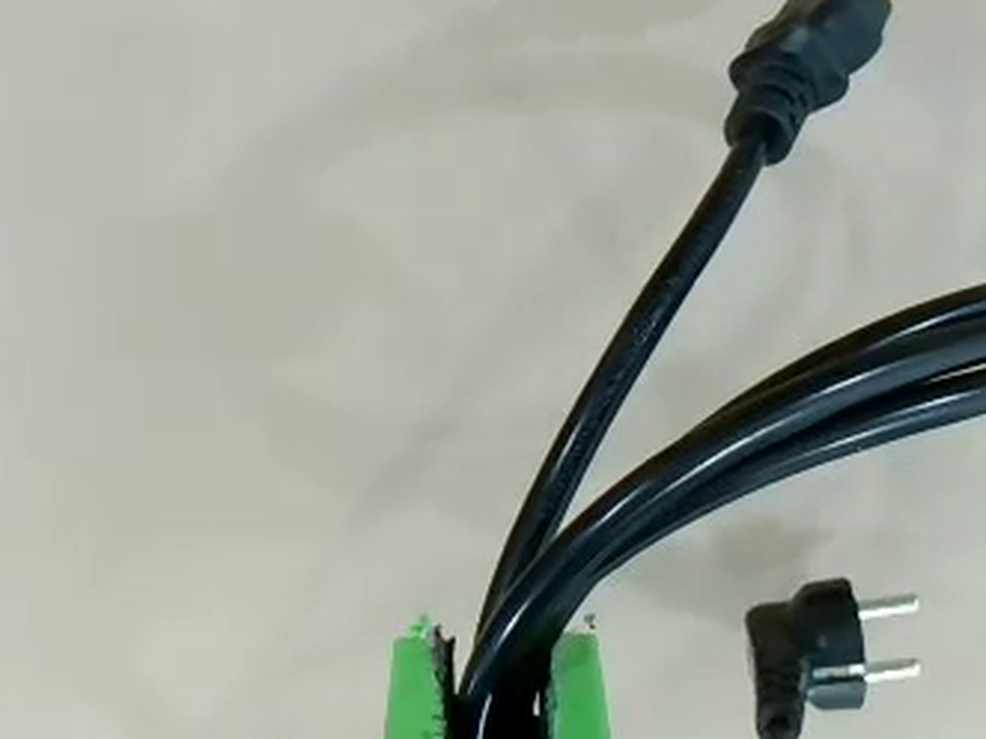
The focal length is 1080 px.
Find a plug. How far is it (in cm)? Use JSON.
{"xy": [805, 639], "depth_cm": 28.5}
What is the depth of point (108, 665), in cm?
31.2
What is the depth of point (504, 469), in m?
0.293
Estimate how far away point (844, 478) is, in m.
0.297
